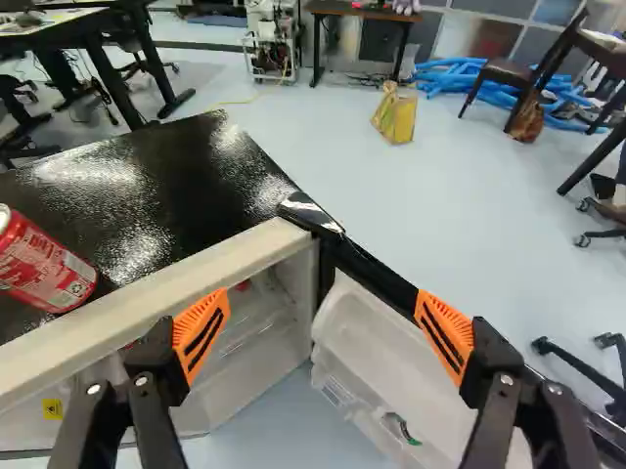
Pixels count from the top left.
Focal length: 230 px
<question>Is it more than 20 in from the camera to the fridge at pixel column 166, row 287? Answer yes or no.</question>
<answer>No</answer>
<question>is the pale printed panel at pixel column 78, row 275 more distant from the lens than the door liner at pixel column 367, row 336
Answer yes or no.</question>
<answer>No</answer>
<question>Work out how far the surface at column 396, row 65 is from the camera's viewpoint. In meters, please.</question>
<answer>2.47 m</answer>
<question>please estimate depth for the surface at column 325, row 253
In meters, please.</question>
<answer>0.32 m</answer>
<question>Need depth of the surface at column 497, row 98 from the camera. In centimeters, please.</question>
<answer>242 cm</answer>
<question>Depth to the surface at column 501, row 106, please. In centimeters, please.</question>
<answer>249 cm</answer>
